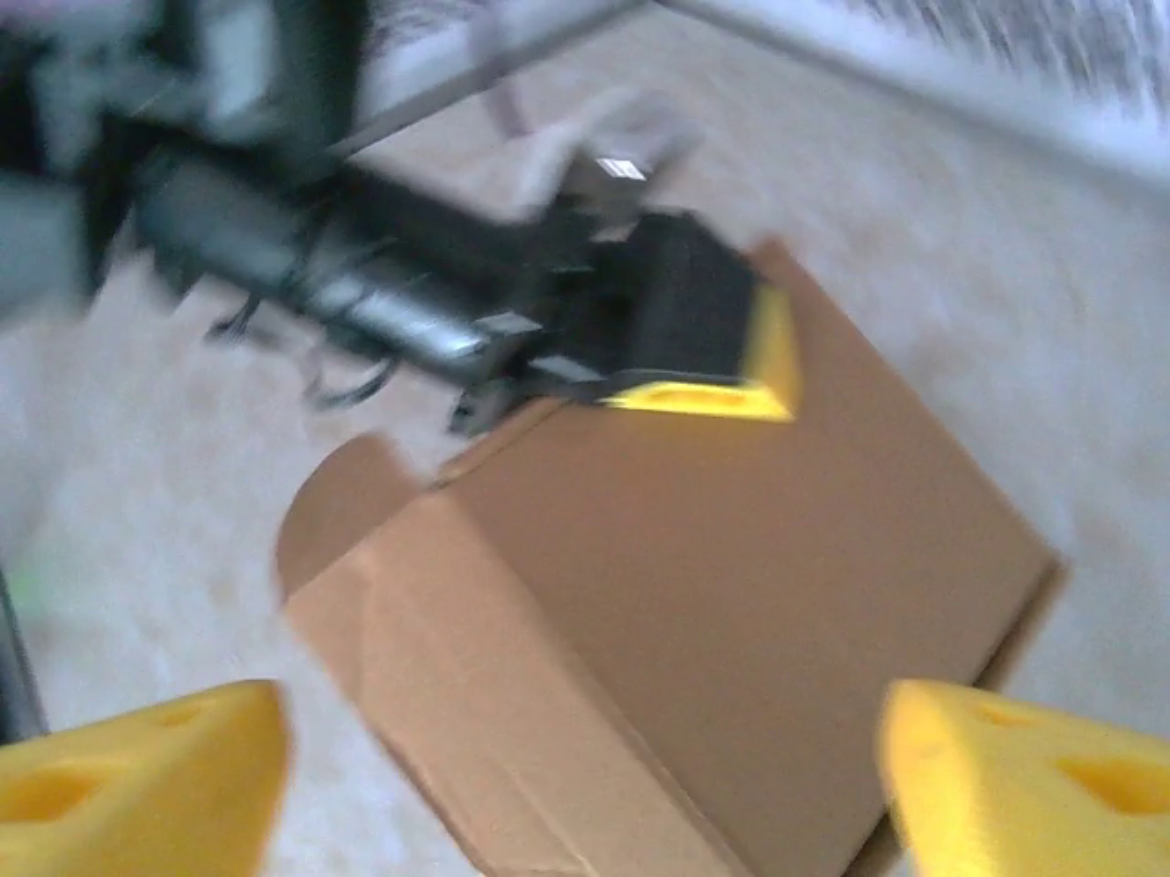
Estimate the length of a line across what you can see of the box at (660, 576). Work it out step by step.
Real size ≈ 14.7 cm
Edges: (530, 407), (864, 839)
Apparent size = √((864 − 530)² + (839 − 407)²) = 546 px
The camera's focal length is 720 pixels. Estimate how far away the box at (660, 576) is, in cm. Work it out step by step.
Distance from the camera = focal length × real size / apparent size = 720 × 14.7 / 546 = 19.4 cm
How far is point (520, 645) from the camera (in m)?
0.179
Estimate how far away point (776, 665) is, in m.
0.199
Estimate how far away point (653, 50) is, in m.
0.684
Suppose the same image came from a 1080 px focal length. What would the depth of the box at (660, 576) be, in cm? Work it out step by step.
Distance from the camera = focal length × real size / apparent size = 1080 × 14.7 / 546 = 29.1 cm
